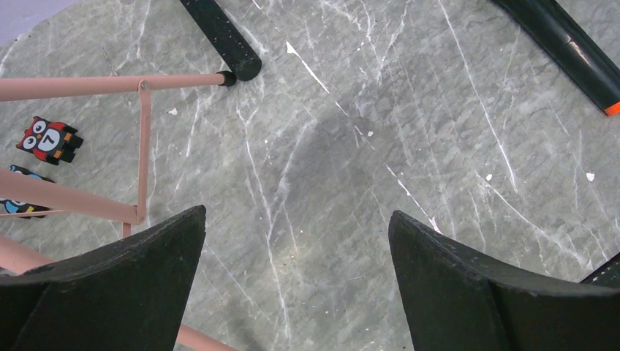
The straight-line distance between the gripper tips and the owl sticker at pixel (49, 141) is 42.2 cm.
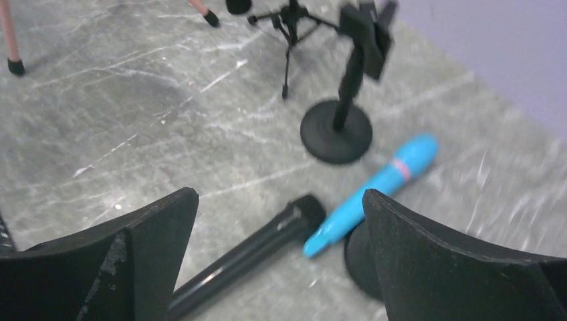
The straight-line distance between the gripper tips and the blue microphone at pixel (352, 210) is 24.7 cm.
